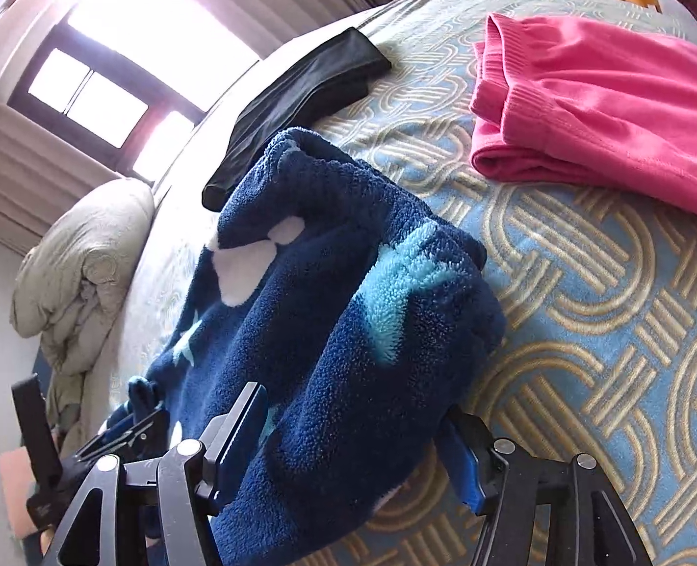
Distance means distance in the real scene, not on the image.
- Distance (the spot at (338, 510), the spot at (314, 548)): 3 centimeters
- the spot at (493, 277) depth from viewpoint: 13 centimeters
- the spot at (389, 203) observed depth: 12 centimeters
